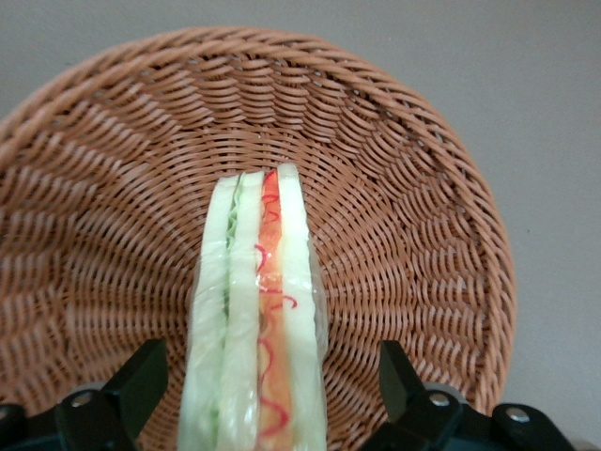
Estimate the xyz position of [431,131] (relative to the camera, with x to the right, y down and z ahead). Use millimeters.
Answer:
(67, -52, 190)

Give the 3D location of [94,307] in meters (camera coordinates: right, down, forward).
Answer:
(-0.124, 0.046, 0.216)

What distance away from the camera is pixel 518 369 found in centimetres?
26.6

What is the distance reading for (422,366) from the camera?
0.739 ft

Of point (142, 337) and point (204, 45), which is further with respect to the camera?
point (142, 337)

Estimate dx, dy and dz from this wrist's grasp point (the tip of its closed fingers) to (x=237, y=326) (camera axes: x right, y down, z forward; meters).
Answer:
(-0.012, -0.017, -0.031)

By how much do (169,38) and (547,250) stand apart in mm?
280

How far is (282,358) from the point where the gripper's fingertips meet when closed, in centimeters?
3.6

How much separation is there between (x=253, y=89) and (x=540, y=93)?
20.7cm

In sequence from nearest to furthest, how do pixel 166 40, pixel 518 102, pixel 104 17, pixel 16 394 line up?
pixel 166 40, pixel 16 394, pixel 104 17, pixel 518 102

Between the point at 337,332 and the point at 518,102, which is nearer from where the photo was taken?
the point at 337,332

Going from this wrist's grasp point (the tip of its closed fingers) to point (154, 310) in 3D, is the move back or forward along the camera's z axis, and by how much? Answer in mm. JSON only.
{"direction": "forward", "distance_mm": 56}

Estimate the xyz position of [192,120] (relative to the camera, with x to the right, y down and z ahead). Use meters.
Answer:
(-0.064, -0.063, 0.209)

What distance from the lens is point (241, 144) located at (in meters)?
0.219

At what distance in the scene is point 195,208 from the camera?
22.1 cm

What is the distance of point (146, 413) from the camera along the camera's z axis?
0.130 m

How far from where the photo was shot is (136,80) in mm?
178

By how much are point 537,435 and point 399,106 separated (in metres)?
0.149

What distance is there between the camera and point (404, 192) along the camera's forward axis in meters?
0.220

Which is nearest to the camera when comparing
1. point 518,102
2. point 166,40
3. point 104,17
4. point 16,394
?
point 166,40

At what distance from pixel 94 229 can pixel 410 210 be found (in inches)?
7.48

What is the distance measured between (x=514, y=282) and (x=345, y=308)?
0.096m

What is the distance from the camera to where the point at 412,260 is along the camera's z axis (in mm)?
235

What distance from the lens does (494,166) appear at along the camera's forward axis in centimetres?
25.6

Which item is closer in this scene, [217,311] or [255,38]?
[217,311]

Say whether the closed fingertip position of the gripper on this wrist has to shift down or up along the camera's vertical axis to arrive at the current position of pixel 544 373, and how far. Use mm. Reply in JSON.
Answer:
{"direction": "down", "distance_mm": 54}
